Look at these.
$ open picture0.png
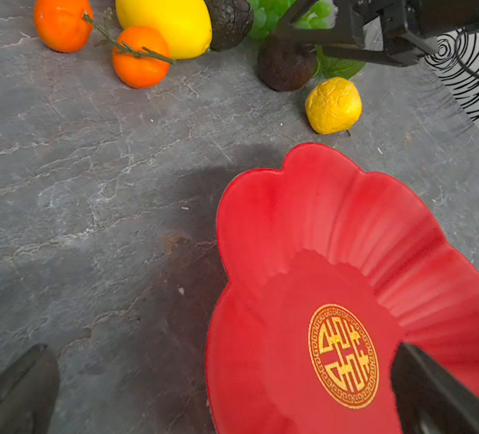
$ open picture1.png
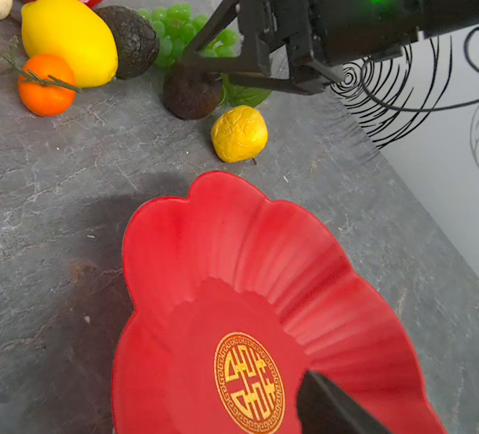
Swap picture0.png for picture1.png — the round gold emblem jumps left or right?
left
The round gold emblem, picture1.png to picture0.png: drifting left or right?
right
